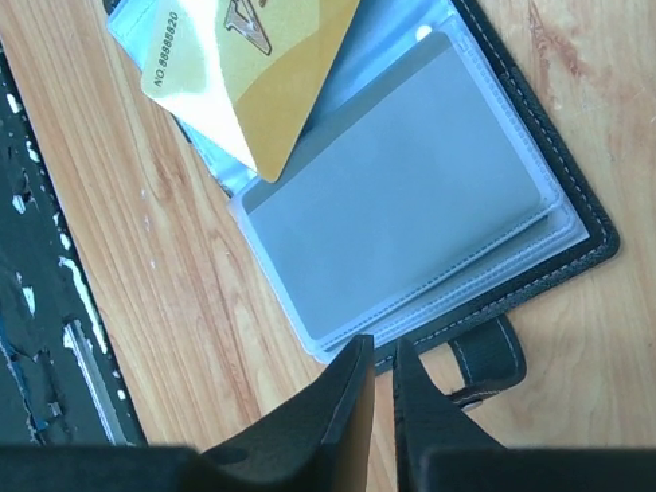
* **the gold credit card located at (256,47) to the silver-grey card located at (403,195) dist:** 5.9 centimetres
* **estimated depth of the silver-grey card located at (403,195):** 16.5 centimetres
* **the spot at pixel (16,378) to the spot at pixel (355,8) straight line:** 24.3 centimetres
